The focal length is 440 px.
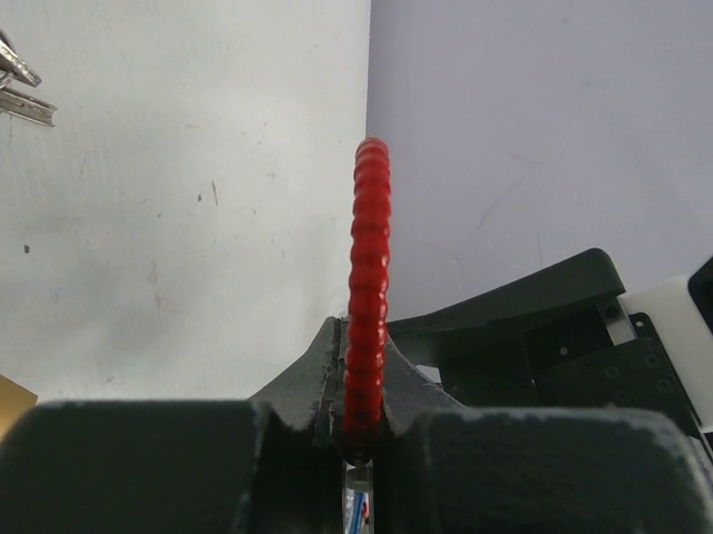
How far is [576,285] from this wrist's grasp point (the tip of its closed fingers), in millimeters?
96

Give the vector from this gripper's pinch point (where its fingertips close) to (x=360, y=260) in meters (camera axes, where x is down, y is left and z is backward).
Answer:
(-0.020, 0.000, 0.077)

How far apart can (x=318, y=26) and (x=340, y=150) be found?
0.156 m

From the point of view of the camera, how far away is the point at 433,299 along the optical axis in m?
0.800

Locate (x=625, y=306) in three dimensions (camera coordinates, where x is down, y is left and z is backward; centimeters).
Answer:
(1.5, -11.2, -18.0)

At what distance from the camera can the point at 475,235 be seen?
0.747 m

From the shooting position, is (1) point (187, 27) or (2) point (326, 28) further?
(2) point (326, 28)

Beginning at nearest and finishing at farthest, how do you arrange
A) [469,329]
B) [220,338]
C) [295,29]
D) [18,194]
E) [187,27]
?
[18,194] < [469,329] < [187,27] < [220,338] < [295,29]

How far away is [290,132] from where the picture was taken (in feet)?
1.176

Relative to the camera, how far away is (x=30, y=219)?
5.34 inches

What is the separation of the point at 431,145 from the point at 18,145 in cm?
64.9

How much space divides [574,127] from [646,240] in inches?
8.65

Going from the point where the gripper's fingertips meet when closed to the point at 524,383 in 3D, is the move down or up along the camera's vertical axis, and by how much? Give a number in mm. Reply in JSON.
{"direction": "down", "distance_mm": 31}

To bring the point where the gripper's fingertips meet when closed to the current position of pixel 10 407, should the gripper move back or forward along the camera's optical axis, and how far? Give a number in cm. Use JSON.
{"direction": "back", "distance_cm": 2.8}

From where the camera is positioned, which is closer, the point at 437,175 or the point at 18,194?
the point at 18,194

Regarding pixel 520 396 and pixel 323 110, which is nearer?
pixel 520 396

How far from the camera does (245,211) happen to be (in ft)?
0.947

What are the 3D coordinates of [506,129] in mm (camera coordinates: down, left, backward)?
(-225, -237, -689)

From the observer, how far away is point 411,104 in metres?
0.701

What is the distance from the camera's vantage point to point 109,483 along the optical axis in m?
0.030

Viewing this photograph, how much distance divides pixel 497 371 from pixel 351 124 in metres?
0.456

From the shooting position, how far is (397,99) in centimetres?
70.3

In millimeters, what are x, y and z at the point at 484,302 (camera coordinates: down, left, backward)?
(13, -55, -188)

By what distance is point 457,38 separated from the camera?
0.663 metres

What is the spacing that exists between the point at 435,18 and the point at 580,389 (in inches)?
25.58

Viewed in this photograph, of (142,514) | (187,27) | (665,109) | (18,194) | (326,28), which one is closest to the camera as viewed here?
(142,514)

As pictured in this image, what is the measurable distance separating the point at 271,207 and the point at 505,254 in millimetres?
524
